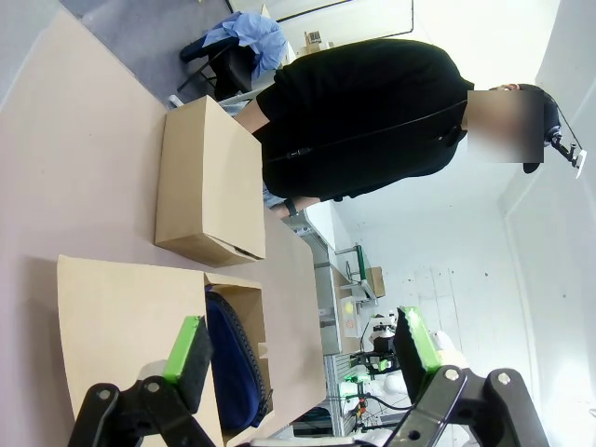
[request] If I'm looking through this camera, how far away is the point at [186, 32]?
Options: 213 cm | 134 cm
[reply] 213 cm
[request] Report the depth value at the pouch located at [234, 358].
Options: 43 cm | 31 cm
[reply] 43 cm
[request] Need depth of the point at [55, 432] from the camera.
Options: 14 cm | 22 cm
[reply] 22 cm
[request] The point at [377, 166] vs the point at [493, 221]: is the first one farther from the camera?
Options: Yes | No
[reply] No
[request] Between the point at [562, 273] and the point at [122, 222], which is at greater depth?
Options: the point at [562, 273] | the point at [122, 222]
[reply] the point at [562, 273]
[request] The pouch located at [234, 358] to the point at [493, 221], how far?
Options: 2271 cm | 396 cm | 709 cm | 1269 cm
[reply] 396 cm
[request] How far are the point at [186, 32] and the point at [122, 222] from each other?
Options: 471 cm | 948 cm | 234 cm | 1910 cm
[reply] 234 cm
